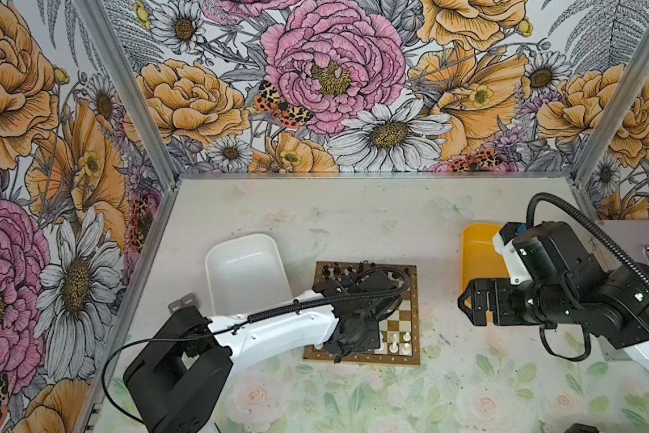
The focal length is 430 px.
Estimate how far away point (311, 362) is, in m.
0.889
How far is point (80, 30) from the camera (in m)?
0.888
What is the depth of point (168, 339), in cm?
47.6
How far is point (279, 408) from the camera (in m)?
0.834
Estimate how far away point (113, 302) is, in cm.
100.4
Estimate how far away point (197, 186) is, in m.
1.243
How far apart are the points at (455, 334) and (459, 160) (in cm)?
54.3
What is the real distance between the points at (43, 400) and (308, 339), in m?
0.559
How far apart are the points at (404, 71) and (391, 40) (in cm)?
8.6
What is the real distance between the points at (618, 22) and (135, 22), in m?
1.067
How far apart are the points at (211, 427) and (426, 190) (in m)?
0.835
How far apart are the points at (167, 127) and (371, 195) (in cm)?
58.4
